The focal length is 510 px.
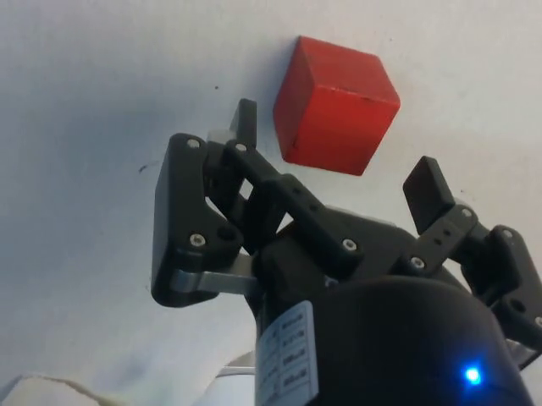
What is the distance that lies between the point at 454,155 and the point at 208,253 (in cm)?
26.1

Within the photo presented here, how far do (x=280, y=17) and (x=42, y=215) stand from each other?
20.8 cm

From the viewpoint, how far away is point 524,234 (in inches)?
16.78

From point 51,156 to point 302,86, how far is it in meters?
0.165

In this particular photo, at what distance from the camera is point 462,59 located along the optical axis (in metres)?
0.304

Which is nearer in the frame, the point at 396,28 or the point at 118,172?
the point at 396,28

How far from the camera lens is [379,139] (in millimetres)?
275

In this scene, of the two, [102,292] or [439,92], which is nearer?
[439,92]

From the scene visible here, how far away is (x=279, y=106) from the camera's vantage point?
0.302 meters

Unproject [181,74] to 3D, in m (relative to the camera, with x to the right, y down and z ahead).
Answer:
(-0.051, -0.078, 0.291)

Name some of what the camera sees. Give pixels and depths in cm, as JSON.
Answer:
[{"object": "red cube", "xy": [334, 103], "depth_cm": 25.7}]

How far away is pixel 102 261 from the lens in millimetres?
393

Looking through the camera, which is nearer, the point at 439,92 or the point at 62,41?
the point at 62,41

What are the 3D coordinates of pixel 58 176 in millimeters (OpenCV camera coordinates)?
(-137, -23, 332)

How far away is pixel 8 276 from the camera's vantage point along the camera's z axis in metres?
0.392

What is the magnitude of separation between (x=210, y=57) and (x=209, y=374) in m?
0.350

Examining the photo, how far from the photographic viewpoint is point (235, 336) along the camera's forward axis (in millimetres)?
484

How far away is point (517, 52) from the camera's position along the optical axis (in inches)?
12.01
